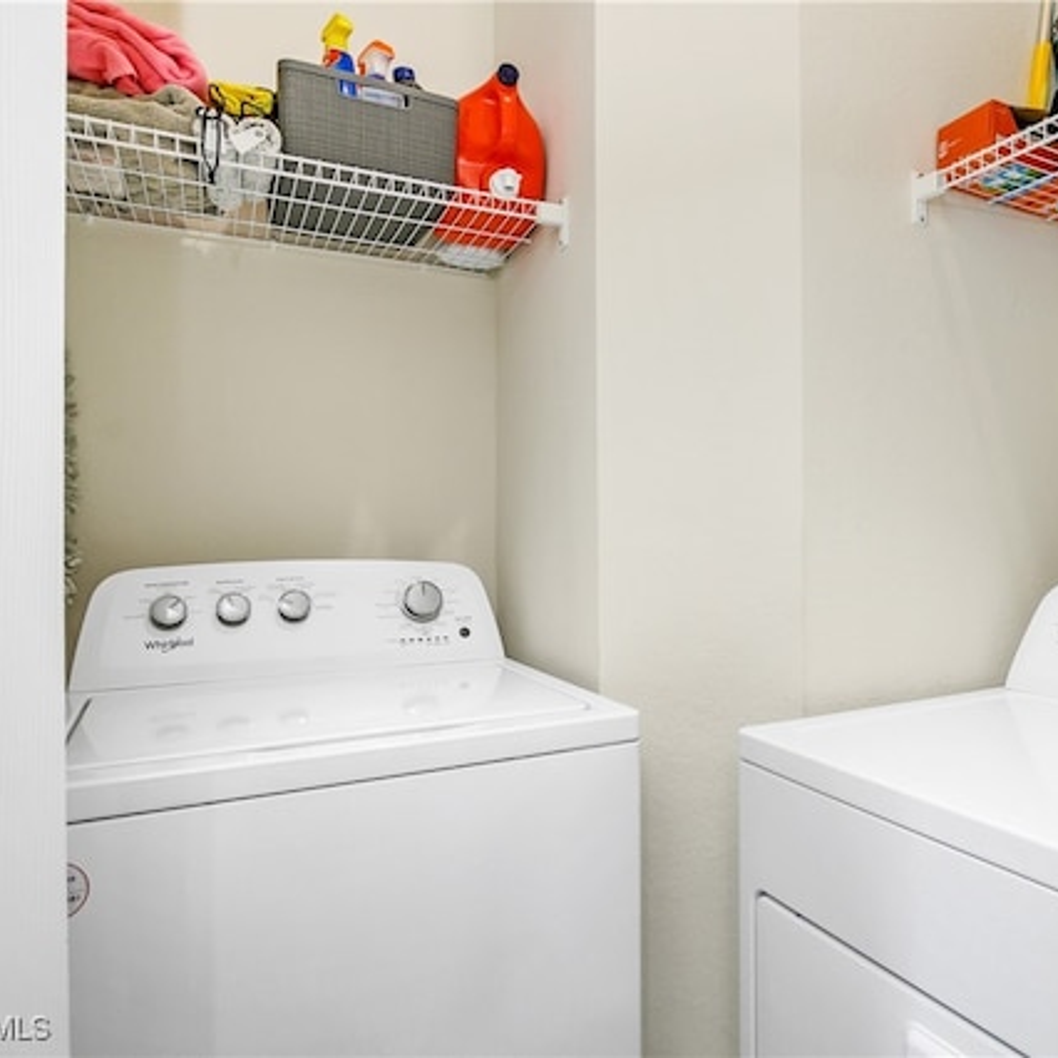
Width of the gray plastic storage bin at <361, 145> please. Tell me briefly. It measures about 0.25 metres.
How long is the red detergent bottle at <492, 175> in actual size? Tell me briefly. Around 0.29 metres long.
